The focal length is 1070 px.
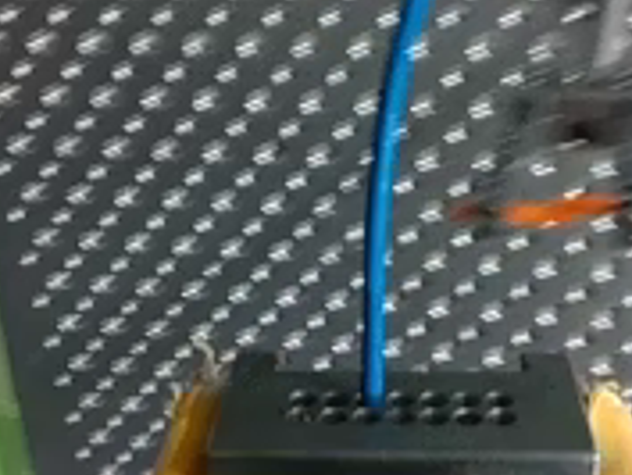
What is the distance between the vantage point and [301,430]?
0.374 feet

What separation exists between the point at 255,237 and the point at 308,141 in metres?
0.048

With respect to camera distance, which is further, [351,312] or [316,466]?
[351,312]

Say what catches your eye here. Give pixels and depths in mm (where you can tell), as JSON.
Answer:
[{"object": "black connector", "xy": [401, 430], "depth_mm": 113}, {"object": "blue cable", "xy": [390, 144]}]

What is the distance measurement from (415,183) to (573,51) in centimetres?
7.2

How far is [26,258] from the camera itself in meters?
0.446

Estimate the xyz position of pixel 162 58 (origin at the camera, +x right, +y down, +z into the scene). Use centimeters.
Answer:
(-5.3, -6.2, 38.3)

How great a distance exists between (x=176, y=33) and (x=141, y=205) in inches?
2.83

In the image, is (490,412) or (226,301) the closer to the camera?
(490,412)

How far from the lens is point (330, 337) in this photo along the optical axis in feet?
1.373

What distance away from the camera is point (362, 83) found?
365 mm

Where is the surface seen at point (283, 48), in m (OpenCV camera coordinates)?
(-0.011, -0.064, 0.367)

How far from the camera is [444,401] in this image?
0.118 metres

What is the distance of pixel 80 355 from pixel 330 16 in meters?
0.192

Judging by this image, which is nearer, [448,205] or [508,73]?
[508,73]

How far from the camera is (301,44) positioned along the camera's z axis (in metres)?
0.367

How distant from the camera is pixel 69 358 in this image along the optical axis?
46.5cm

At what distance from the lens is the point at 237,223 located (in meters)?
0.405
